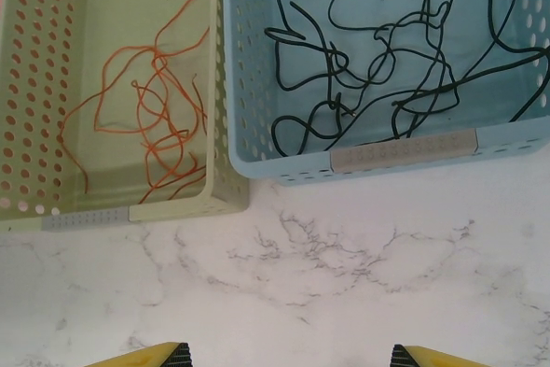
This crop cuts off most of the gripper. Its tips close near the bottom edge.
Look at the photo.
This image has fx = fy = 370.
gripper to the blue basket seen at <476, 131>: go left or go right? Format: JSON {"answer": "right"}
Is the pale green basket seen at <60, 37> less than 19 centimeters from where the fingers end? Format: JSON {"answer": false}
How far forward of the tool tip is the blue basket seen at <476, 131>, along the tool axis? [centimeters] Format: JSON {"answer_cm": 12.7}
